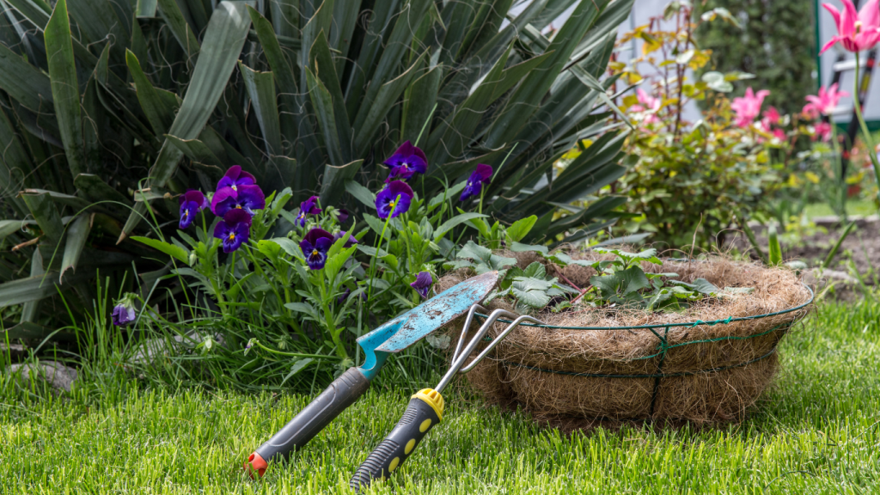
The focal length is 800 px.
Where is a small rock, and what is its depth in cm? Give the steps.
Location: (46, 374)
Endpoints: (9, 366), (76, 379)
Span in pixels = sqrt((76 - 9)^2 + (379 - 366)^2) = 68 px
Real span ≈ 8.4 cm
Distance = focal length * real span / span in pixels = 800 * 8.4 / 68 = 98.8 cm
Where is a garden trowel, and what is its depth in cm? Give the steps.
Location: (371, 366)
Endpoints: (248, 470), (497, 271)
Span in pixels = sqrt((497 - 248)^2 + (470 - 271)^2) = 319 px
Real span ≈ 27.9 cm
Distance = focal length * real span / span in pixels = 800 * 27.9 / 319 = 70.0 cm
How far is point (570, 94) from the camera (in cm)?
123.4
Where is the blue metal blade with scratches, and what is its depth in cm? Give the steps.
Location: (423, 320)
Endpoints: (361, 366), (497, 273)
Span in pixels = sqrt((497 - 361)^2 + (366 - 273)^2) = 165 px
Real span ≈ 14.8 cm
Distance = focal length * real span / span in pixels = 800 * 14.8 / 165 = 71.8 cm
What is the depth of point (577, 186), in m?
1.257
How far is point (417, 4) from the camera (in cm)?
104.4
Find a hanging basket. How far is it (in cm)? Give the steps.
Location: (650, 351)
Endpoints: (475, 386), (810, 307)
Span in pixels = sqrt((810 - 475)^2 + (386 - 307)^2) = 344 px
Real span ≈ 32.7 cm
Distance = focal length * real span / span in pixels = 800 * 32.7 / 344 = 76.0 cm
